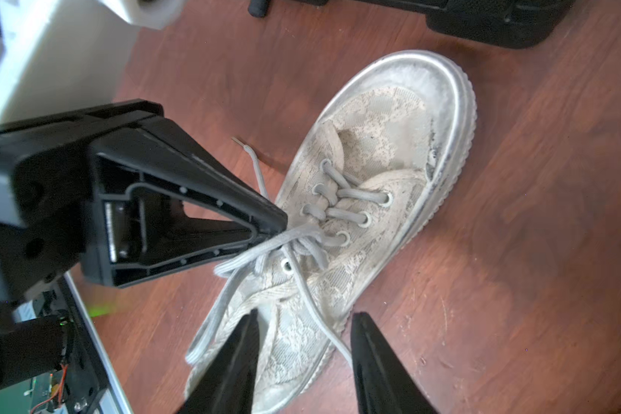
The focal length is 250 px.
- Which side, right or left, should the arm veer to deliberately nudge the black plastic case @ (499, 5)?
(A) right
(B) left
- A
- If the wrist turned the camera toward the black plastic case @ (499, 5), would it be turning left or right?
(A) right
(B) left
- A
